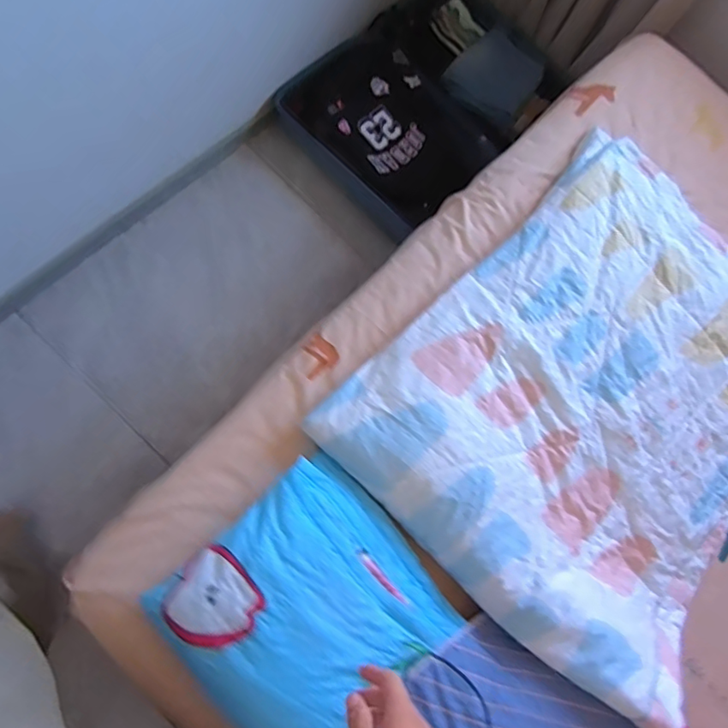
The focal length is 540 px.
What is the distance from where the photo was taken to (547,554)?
0.879 meters

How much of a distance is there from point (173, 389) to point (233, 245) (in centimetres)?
43.8

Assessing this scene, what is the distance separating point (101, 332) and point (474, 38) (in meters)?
1.510

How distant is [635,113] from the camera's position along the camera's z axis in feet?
4.138

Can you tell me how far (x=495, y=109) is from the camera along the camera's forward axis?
1664 millimetres

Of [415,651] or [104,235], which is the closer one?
[415,651]

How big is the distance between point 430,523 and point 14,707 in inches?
22.73

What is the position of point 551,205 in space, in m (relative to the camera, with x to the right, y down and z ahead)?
(0.367, -0.311, 1.083)

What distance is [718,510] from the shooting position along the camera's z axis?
3.340 feet

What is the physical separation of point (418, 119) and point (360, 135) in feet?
0.608

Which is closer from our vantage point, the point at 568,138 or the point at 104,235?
the point at 568,138

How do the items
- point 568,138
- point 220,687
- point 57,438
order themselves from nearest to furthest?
point 220,687, point 568,138, point 57,438

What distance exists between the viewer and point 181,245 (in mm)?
1479

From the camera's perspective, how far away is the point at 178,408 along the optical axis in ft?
4.557

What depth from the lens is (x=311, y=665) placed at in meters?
0.742

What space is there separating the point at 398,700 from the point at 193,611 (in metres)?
0.405

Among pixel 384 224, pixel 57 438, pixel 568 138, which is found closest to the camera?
pixel 568 138

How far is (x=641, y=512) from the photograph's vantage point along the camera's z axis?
978 mm

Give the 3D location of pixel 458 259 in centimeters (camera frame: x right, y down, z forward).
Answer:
(17.8, -19.6, 103.5)

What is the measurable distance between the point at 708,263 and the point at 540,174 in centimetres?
38.4

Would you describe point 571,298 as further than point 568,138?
No

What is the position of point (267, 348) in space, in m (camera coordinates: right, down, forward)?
(-0.262, -0.042, 1.462)

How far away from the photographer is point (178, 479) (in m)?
0.858
